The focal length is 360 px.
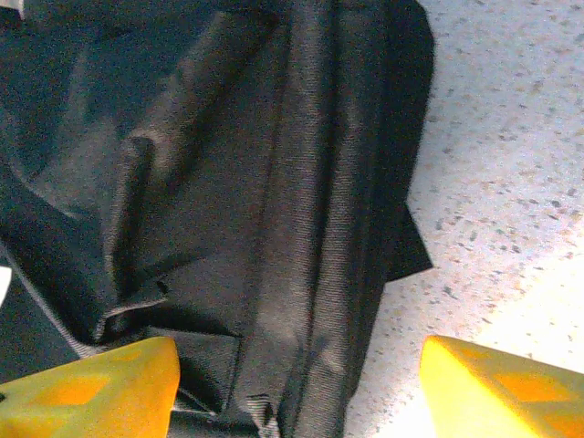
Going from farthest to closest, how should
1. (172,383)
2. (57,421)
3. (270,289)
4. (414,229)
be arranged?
(414,229) > (270,289) > (172,383) > (57,421)

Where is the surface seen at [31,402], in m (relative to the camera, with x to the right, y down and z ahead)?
(-0.046, 0.031, 0.062)

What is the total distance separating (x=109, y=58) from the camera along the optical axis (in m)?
0.161

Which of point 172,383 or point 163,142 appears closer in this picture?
point 172,383

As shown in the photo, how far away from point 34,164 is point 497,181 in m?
0.236

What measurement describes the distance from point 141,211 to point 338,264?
0.283 feet

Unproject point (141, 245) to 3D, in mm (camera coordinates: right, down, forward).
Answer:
(-66, 10, 155)

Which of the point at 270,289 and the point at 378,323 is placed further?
the point at 378,323

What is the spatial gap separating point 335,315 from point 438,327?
0.247 ft

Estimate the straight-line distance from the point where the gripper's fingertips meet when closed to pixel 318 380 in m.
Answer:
0.045

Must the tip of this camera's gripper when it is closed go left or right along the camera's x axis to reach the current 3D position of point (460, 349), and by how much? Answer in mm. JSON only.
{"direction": "right", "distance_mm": 36}

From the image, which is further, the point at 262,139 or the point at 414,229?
the point at 414,229

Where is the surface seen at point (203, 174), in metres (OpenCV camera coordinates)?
(-0.038, -0.021, 0.153)

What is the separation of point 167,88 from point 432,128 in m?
0.124

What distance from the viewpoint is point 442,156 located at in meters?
0.174

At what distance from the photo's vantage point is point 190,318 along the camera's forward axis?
0.168m

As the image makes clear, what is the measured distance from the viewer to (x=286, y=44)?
0.447ft

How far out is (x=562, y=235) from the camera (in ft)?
0.488

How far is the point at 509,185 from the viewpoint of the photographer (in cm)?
15.9

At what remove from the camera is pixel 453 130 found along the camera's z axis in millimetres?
172

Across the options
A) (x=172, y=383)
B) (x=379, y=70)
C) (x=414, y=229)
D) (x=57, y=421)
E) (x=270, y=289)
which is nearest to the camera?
(x=57, y=421)

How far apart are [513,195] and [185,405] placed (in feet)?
0.587

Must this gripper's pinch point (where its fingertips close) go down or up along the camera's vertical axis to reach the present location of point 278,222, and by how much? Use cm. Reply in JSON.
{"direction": "up", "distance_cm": 3.5}

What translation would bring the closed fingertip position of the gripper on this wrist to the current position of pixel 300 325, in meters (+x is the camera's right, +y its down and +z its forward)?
(0.001, 0.004, 0.042)

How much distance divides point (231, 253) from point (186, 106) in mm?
64

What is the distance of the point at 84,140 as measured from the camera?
0.162 metres

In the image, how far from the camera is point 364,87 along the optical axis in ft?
0.408
